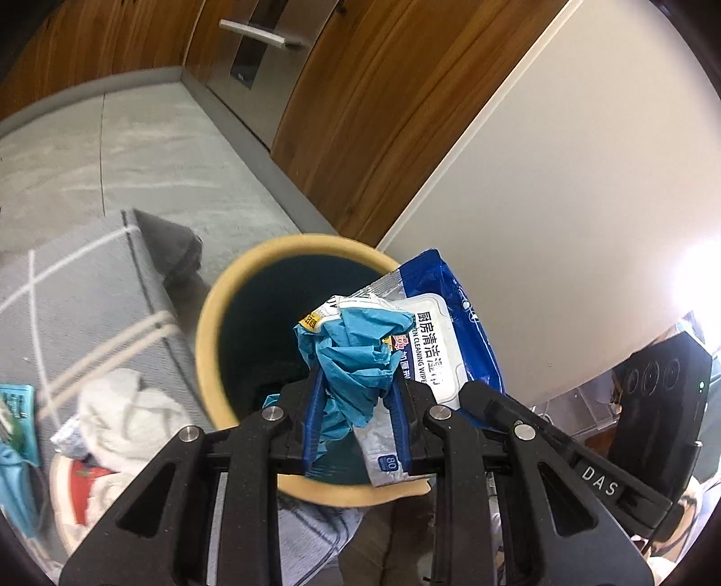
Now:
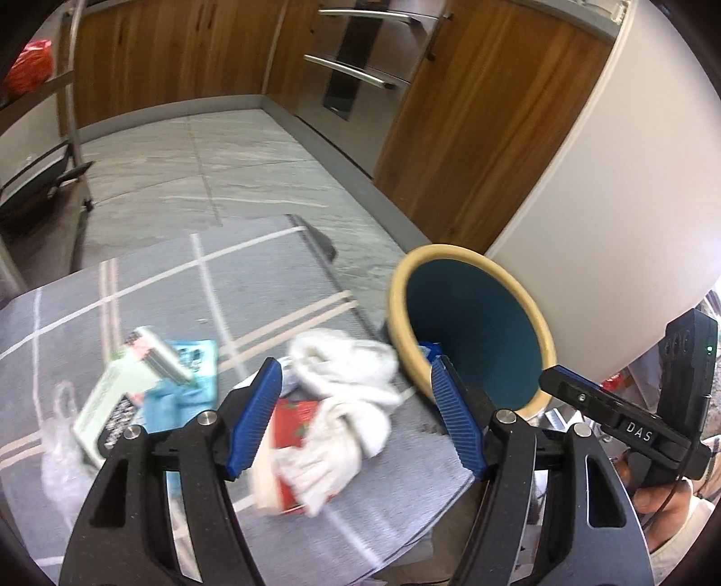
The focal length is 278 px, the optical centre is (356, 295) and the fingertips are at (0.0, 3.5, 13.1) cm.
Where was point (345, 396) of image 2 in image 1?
[124, 472]
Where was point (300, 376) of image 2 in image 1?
[86, 439]
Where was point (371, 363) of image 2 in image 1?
[153, 430]
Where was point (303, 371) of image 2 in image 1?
[85, 434]
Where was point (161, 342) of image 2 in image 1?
out of view
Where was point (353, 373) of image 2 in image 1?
[130, 445]
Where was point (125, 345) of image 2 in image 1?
out of view
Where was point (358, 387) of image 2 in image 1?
[136, 462]
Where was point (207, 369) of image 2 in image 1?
[28, 419]
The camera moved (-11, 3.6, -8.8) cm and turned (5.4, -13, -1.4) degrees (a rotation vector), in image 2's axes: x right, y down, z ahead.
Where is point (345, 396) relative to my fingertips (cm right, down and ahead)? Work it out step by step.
Match in image 1: (124, 472)
Lens distortion: too large to triangulate
Depth ≈ 20.3 cm
Right of the camera ≈ -0.8 cm
Down from the camera ≈ 7.7 cm
Offset = (right, down, depth) - fingertips = (-0.8, 7.7, 20.3) - (0.0, 3.5, 13.1) = (-0.8, 4.2, 7.2) cm
Is that point where the fingertips would close? no
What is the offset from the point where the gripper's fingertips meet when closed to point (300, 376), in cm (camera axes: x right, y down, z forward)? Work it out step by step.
Match in image 1: (86, 439)
Lens distortion: too large to triangulate
Depth ≈ 21.0 cm
Right of the camera ≈ -4.5 cm
Down from the camera ≈ 6.3 cm
Offset = (right, down, depth) - fingertips = (-4.5, 6.3, 21.0) - (0.0, 3.5, 13.1) = (-4.5, 2.8, 7.9) cm
Is that point where the fingertips would close? no
